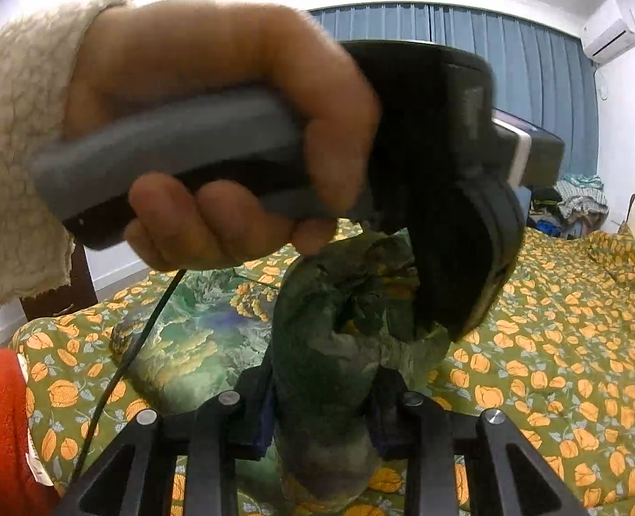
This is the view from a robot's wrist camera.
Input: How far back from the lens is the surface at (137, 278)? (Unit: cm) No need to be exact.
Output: 156 centimetres.
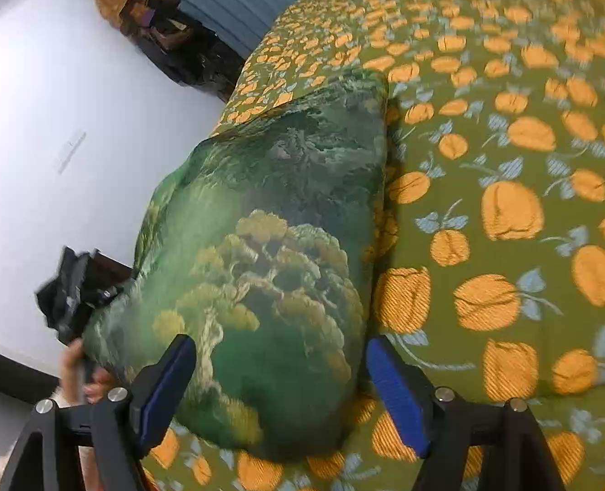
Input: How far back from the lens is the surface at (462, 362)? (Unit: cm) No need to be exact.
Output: 13 centimetres.
